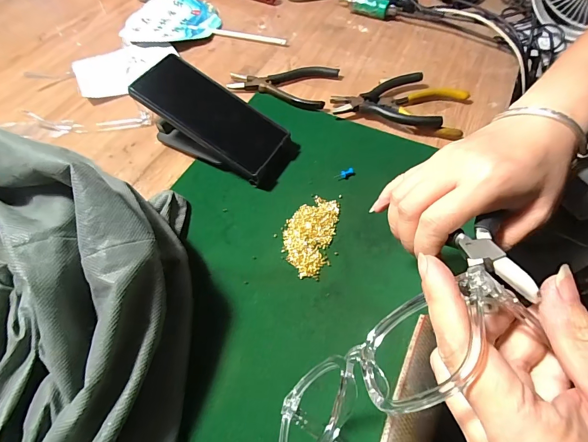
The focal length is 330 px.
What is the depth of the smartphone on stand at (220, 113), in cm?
38.5
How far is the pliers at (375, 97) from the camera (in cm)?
41.7
